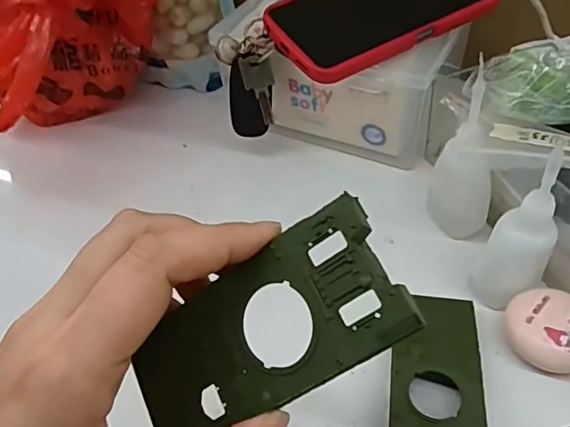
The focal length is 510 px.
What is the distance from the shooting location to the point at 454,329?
288mm

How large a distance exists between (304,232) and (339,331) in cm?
3.2

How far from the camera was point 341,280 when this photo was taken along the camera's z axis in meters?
0.15

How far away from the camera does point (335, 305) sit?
152 mm

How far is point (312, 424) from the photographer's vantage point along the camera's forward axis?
27.2 centimetres

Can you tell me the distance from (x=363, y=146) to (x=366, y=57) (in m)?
0.08

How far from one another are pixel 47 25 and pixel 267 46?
0.15 metres

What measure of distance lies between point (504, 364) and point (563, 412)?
35 millimetres

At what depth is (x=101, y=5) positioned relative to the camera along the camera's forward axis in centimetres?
41.8

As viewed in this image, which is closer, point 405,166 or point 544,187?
point 544,187

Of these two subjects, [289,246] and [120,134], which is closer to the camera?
[289,246]

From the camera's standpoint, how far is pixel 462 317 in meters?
0.30

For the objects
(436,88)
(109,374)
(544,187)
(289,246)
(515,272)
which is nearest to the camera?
(109,374)

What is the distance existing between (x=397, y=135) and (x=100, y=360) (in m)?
0.30

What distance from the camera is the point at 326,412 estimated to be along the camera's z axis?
277mm

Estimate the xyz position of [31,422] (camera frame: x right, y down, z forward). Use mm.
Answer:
(-65, 53, 130)

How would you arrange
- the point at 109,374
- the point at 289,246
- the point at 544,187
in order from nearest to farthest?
the point at 109,374, the point at 289,246, the point at 544,187

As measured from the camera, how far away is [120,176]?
482 millimetres

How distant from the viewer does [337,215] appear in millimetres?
156

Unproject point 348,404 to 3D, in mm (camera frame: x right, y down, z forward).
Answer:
(35, 105, 280)

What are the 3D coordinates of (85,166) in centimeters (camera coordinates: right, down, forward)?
(-19.0, -4.5, 48.5)

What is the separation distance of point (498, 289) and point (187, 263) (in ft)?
0.71

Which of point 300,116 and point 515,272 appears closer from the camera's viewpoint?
point 515,272
